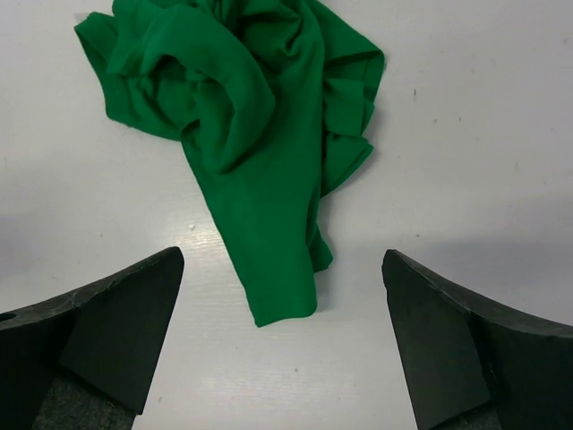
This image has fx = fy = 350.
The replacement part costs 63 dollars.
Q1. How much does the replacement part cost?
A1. The replacement part costs 63 dollars.

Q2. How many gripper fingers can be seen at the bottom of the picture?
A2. Two gripper fingers

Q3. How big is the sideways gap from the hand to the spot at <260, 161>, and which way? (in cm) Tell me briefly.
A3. Looks like 2.6 cm left.

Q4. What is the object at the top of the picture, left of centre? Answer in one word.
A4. Cloth

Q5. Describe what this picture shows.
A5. A crumpled piece of green fabric lies on a pale surface, with two dark gripper fingers in the lower corners.

